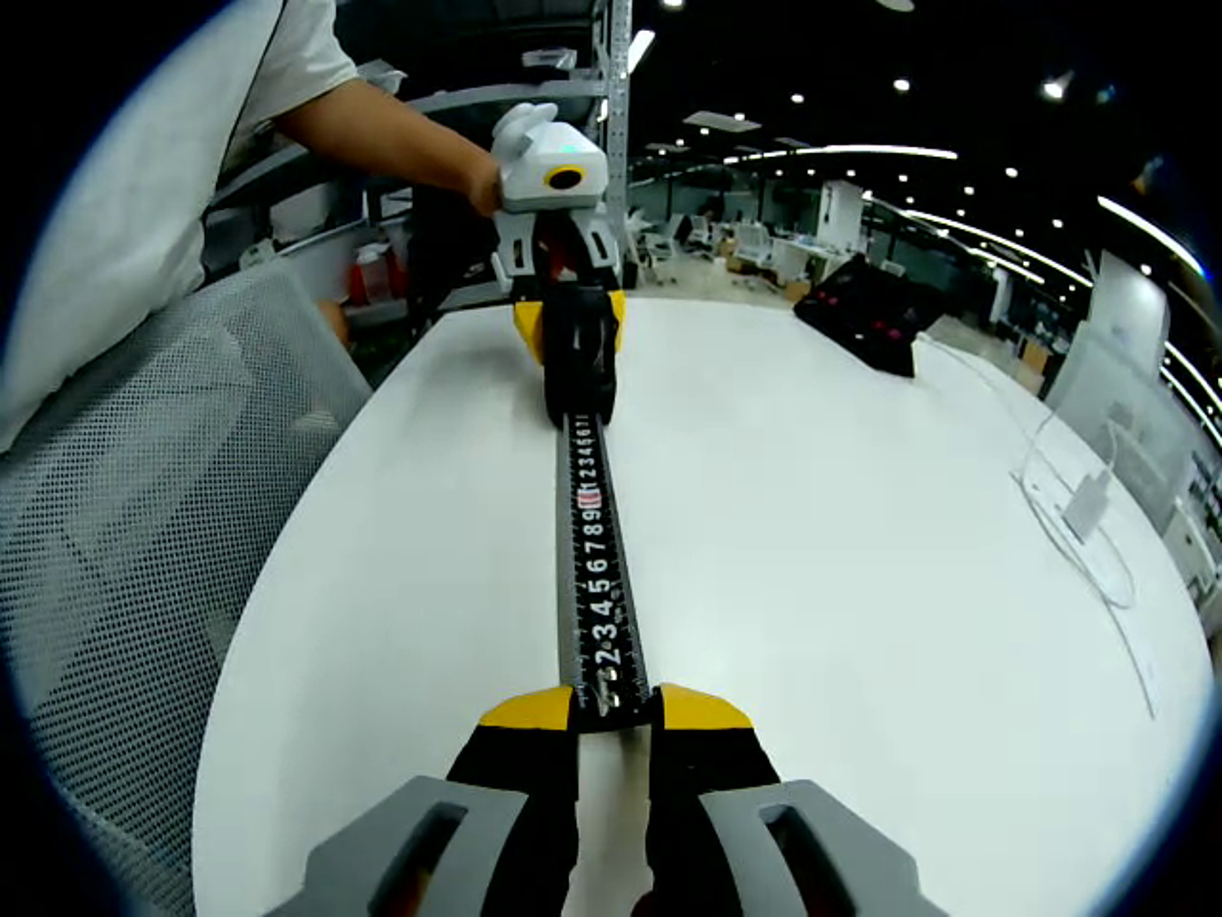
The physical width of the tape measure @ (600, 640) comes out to 2.8 centimetres.
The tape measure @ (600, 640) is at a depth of 12.9 centimetres.
